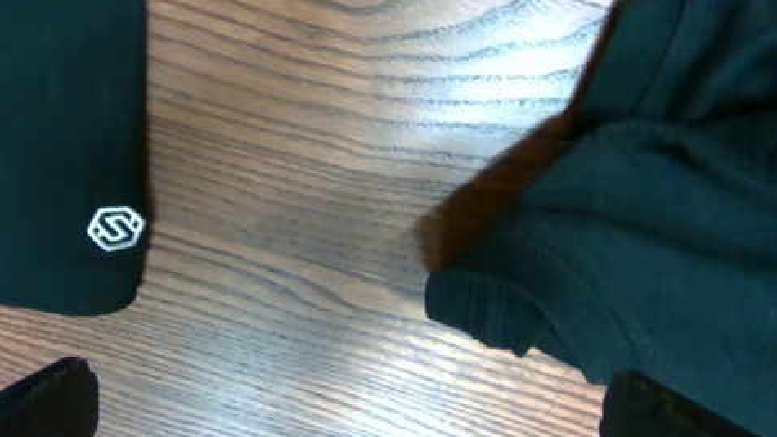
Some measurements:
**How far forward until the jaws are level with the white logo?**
103 millimeters

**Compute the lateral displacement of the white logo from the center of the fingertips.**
left: 88 millimeters

